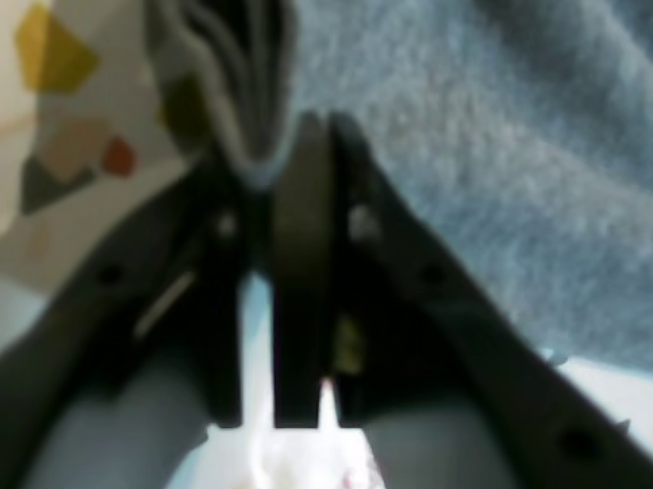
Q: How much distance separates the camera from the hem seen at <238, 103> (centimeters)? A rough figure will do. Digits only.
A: 11
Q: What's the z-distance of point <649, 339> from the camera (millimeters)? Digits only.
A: 165
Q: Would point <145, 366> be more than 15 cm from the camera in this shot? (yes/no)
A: no
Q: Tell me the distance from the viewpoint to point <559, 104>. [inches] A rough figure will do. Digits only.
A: 6
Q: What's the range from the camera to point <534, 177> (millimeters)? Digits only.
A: 141
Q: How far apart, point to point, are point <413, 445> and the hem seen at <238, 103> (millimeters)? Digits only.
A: 55
